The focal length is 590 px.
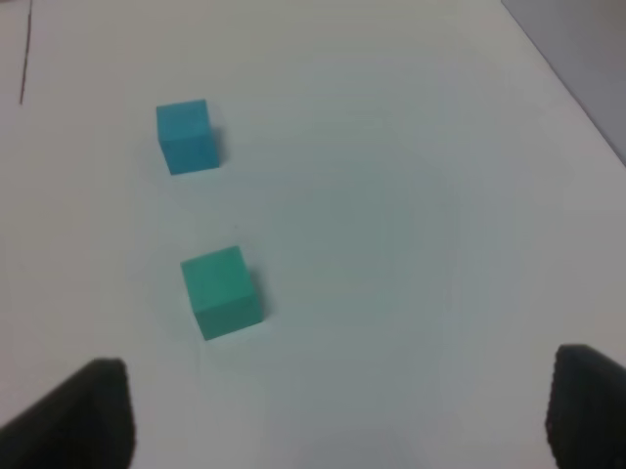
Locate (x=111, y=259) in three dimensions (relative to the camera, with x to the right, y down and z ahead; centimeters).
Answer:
(-14.0, 1.7, 41.3)

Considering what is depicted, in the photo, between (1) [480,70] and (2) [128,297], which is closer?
(2) [128,297]

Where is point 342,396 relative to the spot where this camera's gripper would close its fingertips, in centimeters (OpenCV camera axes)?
(1.4, 6.4, 22.9)

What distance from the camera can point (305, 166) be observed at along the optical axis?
467 mm

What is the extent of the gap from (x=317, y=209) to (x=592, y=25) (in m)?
0.263

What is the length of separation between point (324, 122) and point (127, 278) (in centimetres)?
20.5

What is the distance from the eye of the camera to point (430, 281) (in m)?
0.399

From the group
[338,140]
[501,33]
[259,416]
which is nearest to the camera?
[259,416]

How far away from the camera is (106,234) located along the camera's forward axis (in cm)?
42.7

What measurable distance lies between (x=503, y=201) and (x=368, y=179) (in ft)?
0.331

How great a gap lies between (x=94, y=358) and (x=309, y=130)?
0.795 ft

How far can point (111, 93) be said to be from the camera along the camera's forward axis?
523mm

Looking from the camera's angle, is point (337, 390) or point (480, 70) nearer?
point (337, 390)

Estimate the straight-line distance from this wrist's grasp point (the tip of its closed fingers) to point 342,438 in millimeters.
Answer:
231

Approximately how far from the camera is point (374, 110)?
506mm

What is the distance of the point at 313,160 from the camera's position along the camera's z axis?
0.470 m

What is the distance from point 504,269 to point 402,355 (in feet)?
0.321

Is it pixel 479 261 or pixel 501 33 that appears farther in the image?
pixel 501 33

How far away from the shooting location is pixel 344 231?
1.396ft

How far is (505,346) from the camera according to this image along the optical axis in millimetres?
369

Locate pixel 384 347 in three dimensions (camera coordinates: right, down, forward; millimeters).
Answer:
(43, 69, 369)

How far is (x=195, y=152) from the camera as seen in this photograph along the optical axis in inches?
17.55

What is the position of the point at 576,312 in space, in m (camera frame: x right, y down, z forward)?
(0.167, 0.049, 0.383)

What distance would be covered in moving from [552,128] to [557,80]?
6.4 centimetres

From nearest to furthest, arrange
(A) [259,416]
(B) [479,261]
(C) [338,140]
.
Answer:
(A) [259,416] < (B) [479,261] < (C) [338,140]

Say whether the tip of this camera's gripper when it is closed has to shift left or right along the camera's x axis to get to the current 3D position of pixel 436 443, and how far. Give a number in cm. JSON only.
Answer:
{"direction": "right", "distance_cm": 6.5}

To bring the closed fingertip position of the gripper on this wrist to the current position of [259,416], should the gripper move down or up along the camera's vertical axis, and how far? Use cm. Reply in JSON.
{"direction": "down", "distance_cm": 7.4}
